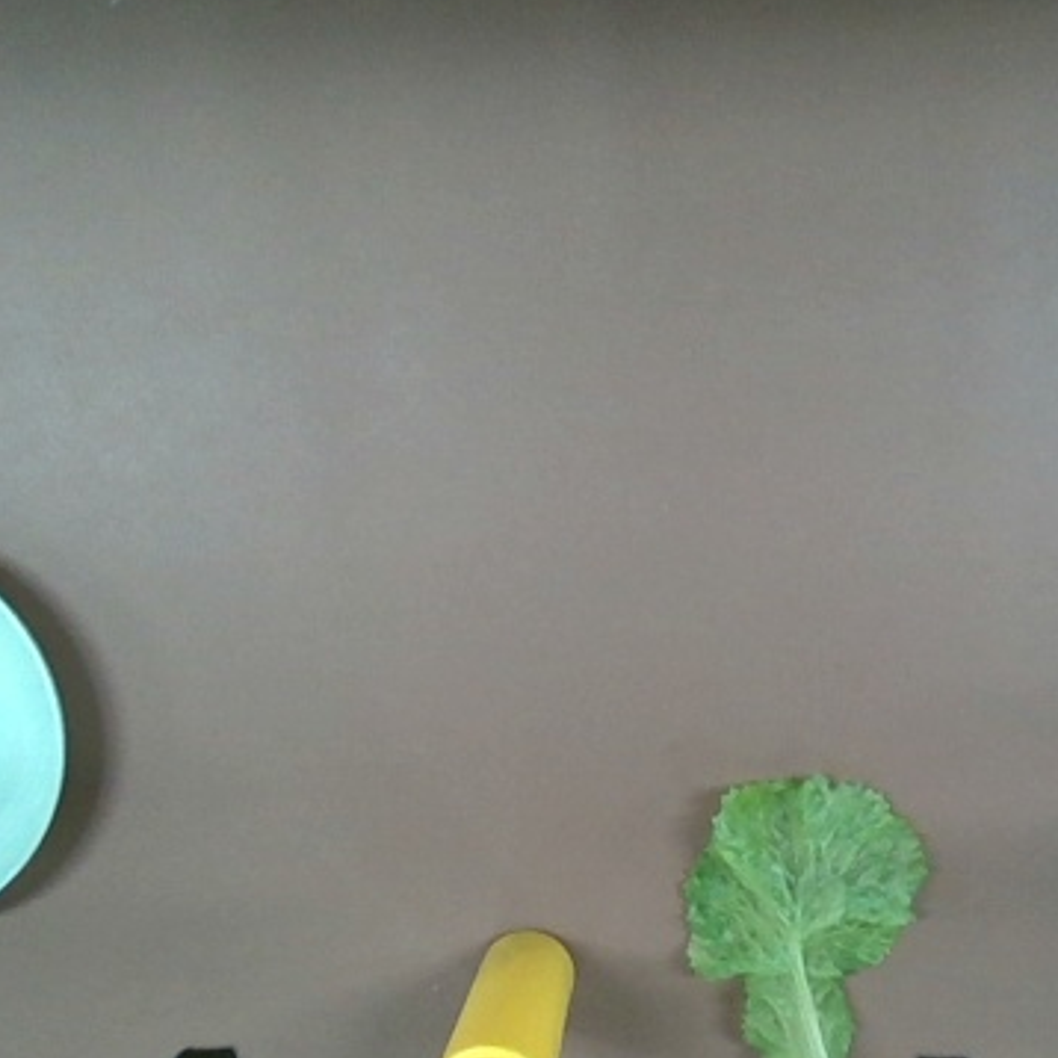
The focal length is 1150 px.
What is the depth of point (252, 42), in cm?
51.8
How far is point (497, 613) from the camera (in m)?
0.553
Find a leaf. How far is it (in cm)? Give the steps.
Location: (811, 870)
Opposite edges: (756, 1049), (835, 782)
Size in the image = √((835 − 756)² + (1049 − 782)²) = 278 px
Real size ≈ 13.9 cm
Distance from the camera = focal length × real size / size in the image = 1150 × 13.9 / 278 = 57.5 cm
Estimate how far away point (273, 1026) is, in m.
0.584
